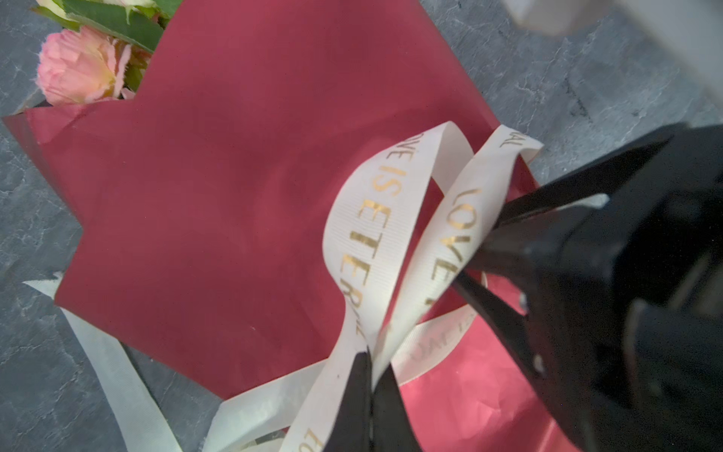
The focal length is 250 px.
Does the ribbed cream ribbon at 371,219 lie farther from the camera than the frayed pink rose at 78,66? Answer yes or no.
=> no
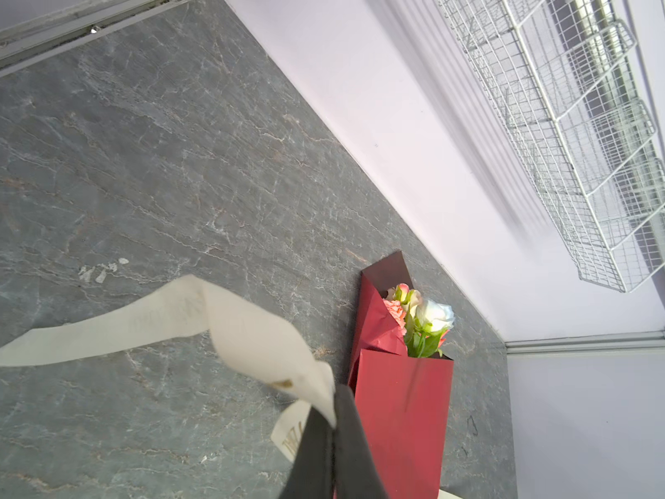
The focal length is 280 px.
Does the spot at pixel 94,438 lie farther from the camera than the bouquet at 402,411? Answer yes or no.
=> no
